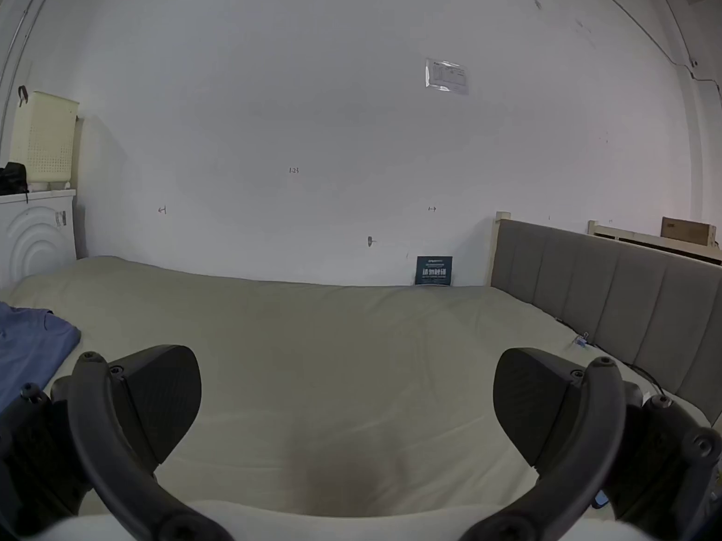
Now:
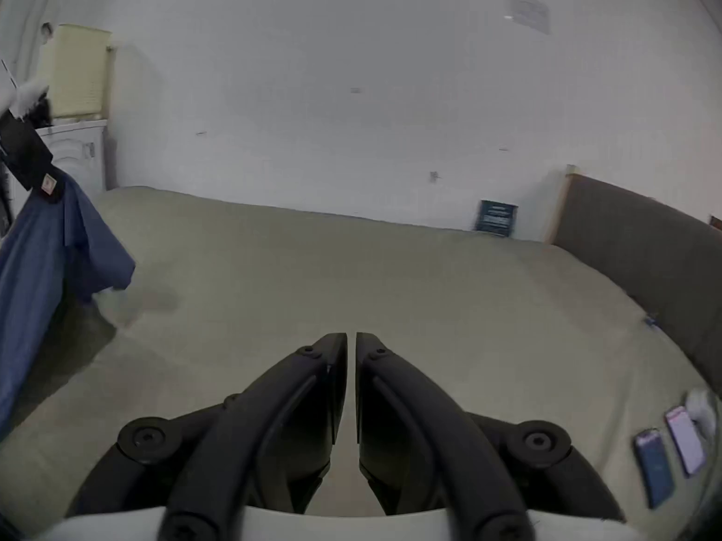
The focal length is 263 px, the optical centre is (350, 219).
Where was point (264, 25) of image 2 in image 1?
[214, 110]
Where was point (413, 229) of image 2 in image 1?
[353, 290]
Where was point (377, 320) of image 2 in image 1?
[310, 371]
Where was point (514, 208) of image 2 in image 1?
[449, 259]
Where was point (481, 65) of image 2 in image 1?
[405, 135]
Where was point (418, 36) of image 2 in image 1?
[347, 115]
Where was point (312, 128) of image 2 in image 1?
[258, 205]
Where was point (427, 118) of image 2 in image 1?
[359, 190]
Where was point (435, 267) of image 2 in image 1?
[367, 323]
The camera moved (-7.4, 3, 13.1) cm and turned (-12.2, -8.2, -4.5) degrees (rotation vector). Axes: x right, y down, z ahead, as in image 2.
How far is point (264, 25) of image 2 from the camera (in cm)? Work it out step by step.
In image 1: (214, 110)
Lens distortion: too large to triangulate
Depth by eye ≈ 81.7 cm
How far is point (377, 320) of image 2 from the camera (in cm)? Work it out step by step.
In image 1: (310, 371)
Lens distortion: too large to triangulate
Depth by eye ≈ 42.2 cm
